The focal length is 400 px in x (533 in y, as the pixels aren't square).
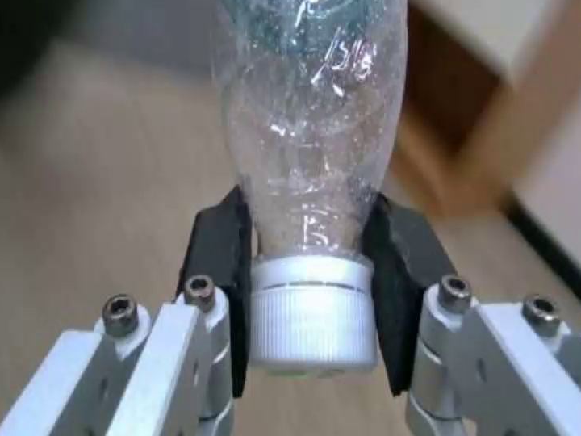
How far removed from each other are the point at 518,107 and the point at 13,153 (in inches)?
33.71

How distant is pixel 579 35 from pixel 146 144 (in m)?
0.782

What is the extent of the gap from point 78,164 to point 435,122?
0.882 metres

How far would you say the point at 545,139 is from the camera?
2.910 ft

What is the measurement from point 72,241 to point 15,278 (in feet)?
0.247

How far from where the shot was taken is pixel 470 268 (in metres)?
0.844

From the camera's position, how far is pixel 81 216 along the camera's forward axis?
1.715 ft

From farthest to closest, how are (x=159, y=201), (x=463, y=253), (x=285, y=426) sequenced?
(x=463, y=253)
(x=159, y=201)
(x=285, y=426)

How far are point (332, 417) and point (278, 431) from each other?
7.7 cm

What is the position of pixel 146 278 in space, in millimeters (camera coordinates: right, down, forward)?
(-190, 59, 507)

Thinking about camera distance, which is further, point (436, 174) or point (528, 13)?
point (436, 174)

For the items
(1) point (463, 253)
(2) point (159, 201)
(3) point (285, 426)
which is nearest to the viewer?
(3) point (285, 426)

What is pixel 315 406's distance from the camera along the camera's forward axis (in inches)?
19.53

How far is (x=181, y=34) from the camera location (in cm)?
73.6

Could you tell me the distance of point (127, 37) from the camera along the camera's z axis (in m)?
0.705

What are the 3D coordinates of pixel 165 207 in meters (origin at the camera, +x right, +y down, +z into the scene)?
(-0.194, -0.013, 0.598)

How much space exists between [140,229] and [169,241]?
42 millimetres

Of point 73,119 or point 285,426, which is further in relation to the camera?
point 73,119

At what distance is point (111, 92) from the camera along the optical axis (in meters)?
0.714

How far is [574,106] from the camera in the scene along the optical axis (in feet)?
2.857

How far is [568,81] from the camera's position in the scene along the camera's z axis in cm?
79.9

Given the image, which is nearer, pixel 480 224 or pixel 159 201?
pixel 159 201

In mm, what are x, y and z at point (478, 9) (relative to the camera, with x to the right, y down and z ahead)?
(353, -296, 754)
